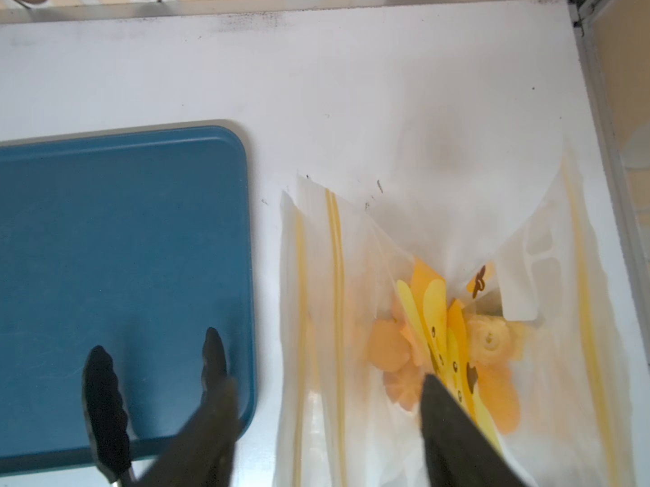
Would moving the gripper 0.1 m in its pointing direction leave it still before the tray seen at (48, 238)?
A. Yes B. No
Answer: A.
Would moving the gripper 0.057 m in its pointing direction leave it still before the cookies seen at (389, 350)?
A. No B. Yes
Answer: B.
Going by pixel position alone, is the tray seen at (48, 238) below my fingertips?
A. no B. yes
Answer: A.
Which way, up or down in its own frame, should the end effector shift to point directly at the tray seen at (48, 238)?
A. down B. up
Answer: A.
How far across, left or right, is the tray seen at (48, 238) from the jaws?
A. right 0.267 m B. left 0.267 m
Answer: B.
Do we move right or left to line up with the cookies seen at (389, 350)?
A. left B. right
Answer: B.
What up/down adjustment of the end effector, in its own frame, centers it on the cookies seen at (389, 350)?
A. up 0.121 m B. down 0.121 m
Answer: B.
